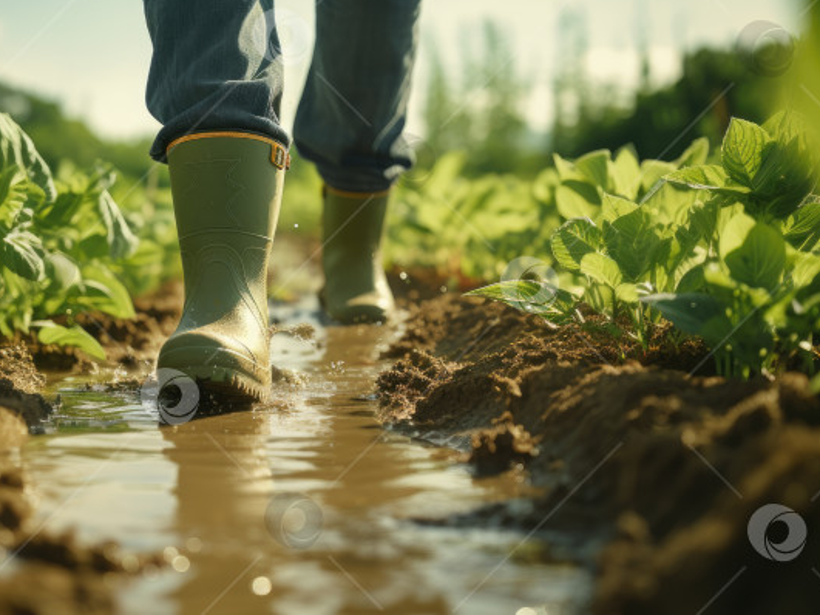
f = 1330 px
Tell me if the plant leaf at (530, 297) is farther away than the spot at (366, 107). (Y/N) N
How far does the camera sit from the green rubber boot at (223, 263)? approx. 1.27m
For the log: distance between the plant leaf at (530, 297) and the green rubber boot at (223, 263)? approx. 0.29m
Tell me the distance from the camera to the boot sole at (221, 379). approx. 1.17m
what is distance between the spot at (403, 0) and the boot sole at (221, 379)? approx. 0.69m
